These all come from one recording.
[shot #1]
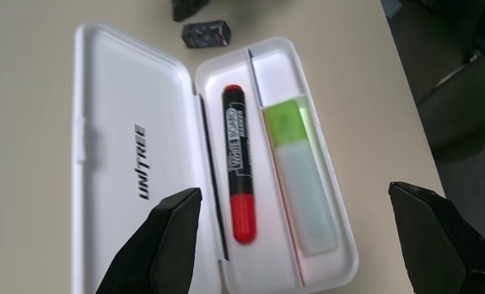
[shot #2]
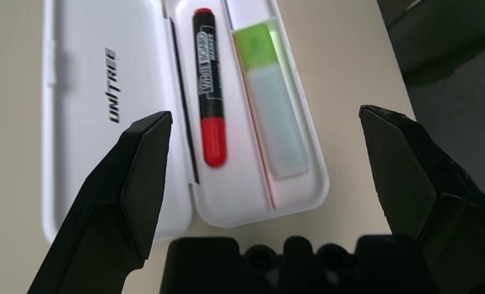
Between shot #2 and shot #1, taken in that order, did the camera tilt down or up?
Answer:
Up
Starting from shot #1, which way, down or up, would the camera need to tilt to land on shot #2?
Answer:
Down
